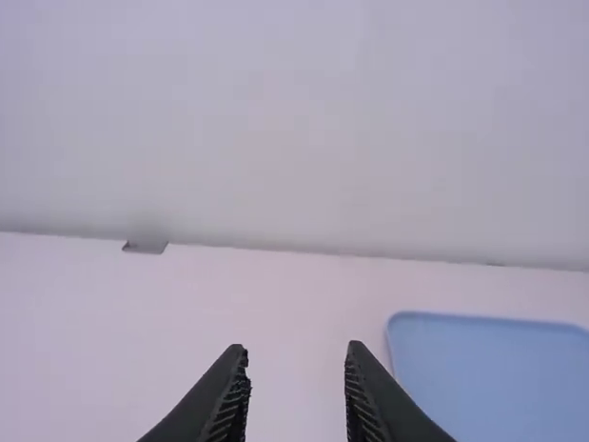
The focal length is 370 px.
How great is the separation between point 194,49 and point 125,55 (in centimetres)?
9.5

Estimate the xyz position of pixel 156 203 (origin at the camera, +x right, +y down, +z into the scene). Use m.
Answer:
(-0.222, -0.028, 0.601)

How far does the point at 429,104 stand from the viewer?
1.667 feet

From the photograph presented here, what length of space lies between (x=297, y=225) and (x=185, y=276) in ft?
0.631

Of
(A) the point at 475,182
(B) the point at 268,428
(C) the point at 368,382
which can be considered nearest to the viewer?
(C) the point at 368,382

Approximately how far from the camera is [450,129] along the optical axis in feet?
1.717

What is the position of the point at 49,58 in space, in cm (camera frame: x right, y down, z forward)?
(-33.1, -21.9, 50.2)

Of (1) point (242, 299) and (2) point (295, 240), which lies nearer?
(1) point (242, 299)

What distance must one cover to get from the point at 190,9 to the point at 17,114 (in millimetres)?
305

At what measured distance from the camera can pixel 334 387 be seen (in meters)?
0.385

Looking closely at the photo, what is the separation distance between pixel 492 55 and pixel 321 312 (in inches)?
15.61

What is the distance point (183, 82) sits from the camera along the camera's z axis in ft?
1.670

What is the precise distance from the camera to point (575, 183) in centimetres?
55.3

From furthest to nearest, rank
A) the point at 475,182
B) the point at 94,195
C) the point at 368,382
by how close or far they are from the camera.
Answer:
the point at 94,195 → the point at 475,182 → the point at 368,382

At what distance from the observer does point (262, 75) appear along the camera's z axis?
501 millimetres

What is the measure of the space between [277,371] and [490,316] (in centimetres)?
28.4

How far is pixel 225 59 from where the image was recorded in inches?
19.41

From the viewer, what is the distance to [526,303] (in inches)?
20.47

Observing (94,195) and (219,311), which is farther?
(94,195)

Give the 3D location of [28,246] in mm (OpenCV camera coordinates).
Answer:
(-415, 39, 576)

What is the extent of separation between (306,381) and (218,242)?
0.309 metres

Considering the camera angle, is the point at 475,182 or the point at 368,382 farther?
the point at 475,182

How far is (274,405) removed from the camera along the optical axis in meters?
0.364
